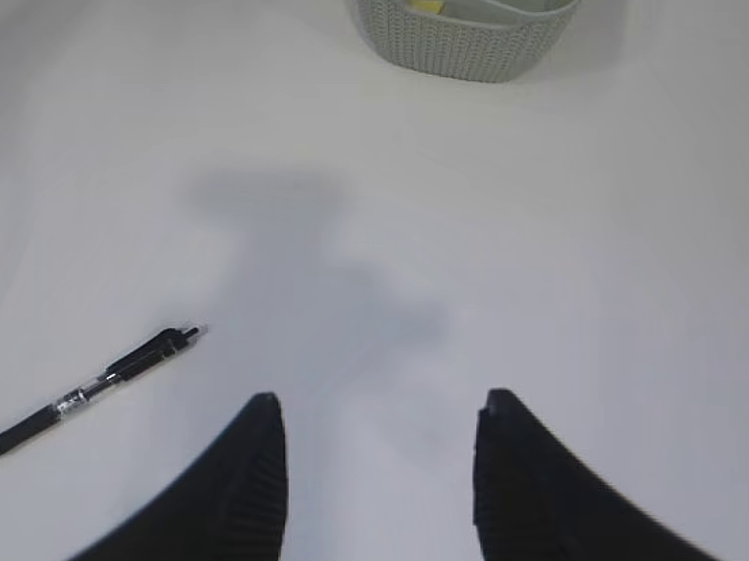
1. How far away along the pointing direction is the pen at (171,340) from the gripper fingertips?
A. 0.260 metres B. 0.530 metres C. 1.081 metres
A
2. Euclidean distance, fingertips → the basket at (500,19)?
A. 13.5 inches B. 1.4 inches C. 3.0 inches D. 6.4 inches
A
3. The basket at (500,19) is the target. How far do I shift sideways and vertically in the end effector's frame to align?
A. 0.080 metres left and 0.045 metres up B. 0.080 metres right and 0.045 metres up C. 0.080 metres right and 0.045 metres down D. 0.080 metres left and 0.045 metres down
B
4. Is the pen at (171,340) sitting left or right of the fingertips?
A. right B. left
B
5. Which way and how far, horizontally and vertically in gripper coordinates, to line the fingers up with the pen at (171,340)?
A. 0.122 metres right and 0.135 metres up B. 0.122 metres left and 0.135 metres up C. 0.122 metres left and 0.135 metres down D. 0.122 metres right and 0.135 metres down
C
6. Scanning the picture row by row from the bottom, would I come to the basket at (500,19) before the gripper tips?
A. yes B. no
B
